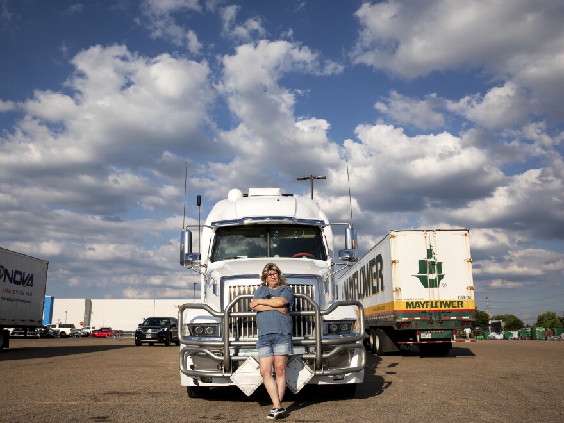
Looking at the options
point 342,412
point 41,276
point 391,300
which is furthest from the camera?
point 41,276

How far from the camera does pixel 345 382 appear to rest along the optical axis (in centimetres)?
700

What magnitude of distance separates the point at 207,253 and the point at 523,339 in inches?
2065

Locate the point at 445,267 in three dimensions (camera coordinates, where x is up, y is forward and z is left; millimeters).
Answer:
(-1755, 16500, -5124)

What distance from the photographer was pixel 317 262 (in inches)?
329

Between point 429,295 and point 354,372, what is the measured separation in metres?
10.2

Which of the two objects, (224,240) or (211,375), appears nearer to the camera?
(211,375)

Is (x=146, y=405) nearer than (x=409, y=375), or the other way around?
(x=146, y=405)

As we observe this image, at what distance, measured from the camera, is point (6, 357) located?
17484 mm

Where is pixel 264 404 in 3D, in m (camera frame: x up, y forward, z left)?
(-2.62, 7.15, 0.24)

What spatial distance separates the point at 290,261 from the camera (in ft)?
26.6

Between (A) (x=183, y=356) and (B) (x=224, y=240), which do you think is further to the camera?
(B) (x=224, y=240)

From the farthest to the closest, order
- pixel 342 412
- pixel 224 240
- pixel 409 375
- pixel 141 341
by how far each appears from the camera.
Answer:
pixel 141 341 > pixel 409 375 > pixel 224 240 > pixel 342 412

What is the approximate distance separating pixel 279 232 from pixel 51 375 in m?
6.46

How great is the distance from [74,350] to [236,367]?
795 inches

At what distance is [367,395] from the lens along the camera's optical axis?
25.5 ft

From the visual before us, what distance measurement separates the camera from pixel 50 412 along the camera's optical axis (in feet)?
21.2

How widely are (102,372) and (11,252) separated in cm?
1245

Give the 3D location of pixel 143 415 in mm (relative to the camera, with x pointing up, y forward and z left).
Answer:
(-2402, 6203, 1632)

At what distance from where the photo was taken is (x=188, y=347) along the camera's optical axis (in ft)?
22.5

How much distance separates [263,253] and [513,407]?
408cm

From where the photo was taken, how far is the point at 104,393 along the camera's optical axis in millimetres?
8188

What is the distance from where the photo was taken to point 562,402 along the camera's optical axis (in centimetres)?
715
